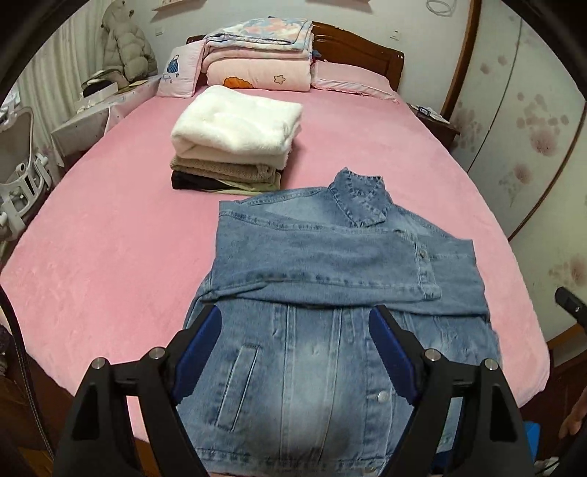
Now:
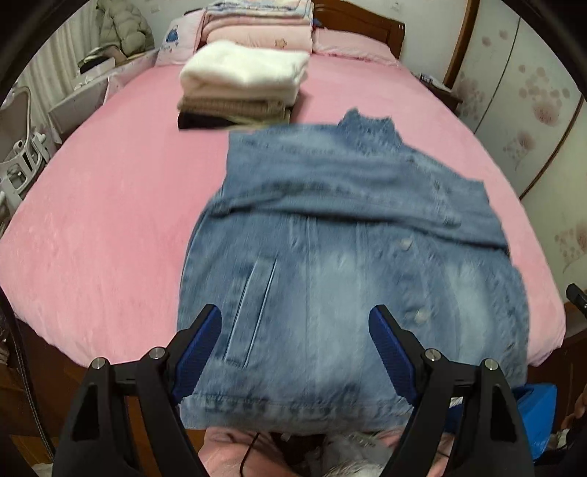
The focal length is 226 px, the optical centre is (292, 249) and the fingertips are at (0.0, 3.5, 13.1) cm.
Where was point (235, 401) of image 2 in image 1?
[224, 454]
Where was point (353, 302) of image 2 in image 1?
[323, 385]
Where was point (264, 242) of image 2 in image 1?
[248, 330]
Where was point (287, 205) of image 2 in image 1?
[269, 295]
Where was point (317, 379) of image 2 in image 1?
[289, 443]
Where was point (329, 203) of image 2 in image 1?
[308, 292]
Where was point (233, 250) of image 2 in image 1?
[221, 336]
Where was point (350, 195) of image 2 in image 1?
[330, 281]
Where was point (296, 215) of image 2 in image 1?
[277, 303]
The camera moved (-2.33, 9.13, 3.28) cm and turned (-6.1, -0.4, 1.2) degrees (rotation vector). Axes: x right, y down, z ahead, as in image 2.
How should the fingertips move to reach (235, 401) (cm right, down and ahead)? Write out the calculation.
Same point in image 1: (224, 454)
Lens distortion: too large to triangulate
Estimated depth ≈ 18.1 cm
Right of the camera ≈ -5.6 cm
Down from the camera ≈ 15.0 cm
From the fingertips = (right, down, depth) − fingertips = (-5.6, 15.0, 18.1) − (0.0, 3.5, 13.1) = (-5.6, 11.5, 5.0) cm
If I closed now, would that point be between the fingertips? no
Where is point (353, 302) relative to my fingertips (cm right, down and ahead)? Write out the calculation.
Same point in image 1: (323, 385)
Lens distortion: too large to triangulate
Estimated depth ≈ 23.9 cm
Right of the camera ≈ 6.8 cm
Down from the camera ≈ 5.9 cm
From the fingertips = (right, down, depth) − fingertips = (6.8, 5.9, 23.9) − (0.0, 3.5, 13.1) = (6.8, 2.4, 10.8) cm
If I closed now, would that point be between the fingertips? no
